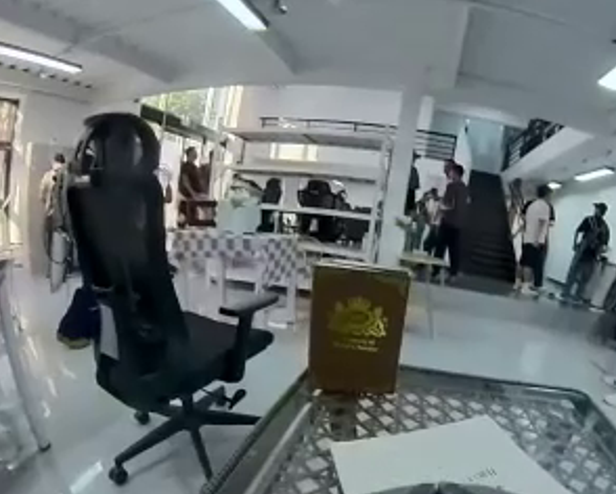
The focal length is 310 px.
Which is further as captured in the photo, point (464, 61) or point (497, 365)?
point (464, 61)

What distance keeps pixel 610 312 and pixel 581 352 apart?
4.408 ft

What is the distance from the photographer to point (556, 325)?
3198 mm

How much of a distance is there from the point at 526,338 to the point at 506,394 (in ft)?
10.048

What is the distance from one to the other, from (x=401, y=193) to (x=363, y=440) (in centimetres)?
363.0

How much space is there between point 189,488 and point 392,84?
13.536ft

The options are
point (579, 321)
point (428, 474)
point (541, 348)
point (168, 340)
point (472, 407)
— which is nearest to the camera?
point (428, 474)

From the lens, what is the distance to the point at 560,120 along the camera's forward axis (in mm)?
3006

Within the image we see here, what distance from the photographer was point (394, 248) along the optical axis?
372.8cm

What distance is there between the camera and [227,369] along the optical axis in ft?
3.560

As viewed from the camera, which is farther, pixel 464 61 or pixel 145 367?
pixel 464 61

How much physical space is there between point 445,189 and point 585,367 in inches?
110.75

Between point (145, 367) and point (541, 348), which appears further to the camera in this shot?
point (541, 348)

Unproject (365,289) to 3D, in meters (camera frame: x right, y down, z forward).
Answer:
(0.089, 0.067, 0.503)

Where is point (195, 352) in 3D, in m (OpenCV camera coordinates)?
(-0.383, 0.327, 1.053)

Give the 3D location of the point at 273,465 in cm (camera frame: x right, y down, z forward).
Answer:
(-6.2, 26.4, 35.0)

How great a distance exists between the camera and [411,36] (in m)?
2.930

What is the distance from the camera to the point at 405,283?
490 mm

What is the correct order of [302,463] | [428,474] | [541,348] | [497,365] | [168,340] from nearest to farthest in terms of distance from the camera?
[428,474] → [302,463] → [168,340] → [497,365] → [541,348]

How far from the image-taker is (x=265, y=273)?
2.432 metres

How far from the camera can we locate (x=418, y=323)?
3072mm

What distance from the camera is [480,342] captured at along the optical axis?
2611 mm

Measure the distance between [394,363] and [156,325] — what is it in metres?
0.740
